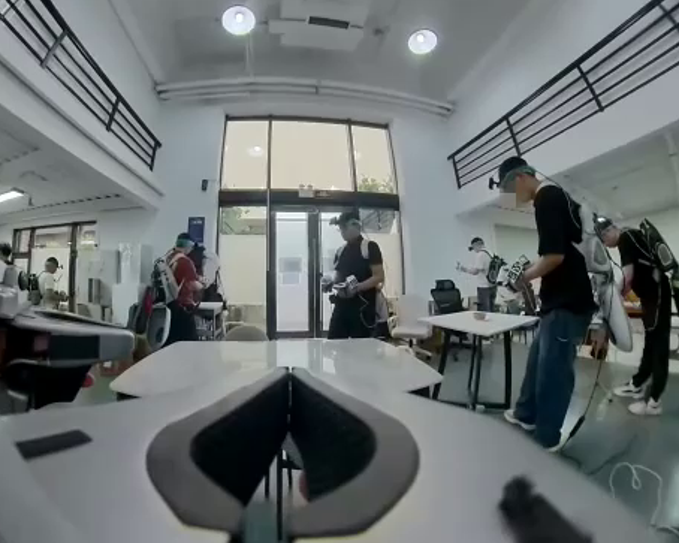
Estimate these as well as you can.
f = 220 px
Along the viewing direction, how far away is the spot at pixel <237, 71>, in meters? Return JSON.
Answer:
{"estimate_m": 3.076}
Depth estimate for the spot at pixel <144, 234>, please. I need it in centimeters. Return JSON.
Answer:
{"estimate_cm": 293.3}
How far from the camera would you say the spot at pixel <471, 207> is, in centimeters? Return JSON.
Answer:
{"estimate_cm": 414.2}
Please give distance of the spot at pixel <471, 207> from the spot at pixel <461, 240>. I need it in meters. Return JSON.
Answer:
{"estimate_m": 0.679}
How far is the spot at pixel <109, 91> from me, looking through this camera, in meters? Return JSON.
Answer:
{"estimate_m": 1.551}
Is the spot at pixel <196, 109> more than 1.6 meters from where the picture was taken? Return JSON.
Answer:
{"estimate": true}
